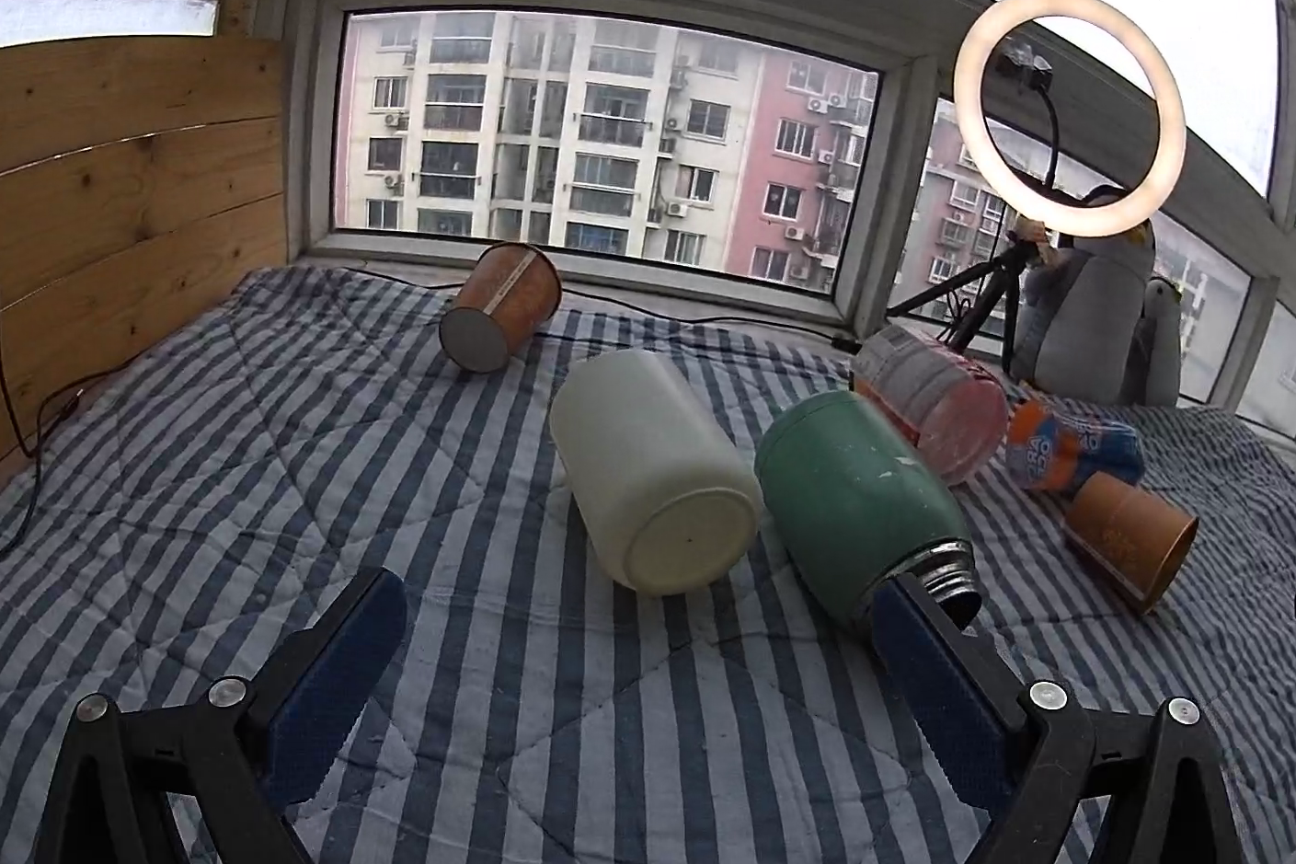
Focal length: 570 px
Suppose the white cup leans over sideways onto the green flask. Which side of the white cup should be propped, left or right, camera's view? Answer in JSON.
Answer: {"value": "right"}
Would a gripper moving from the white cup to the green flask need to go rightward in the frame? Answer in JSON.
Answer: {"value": "yes"}
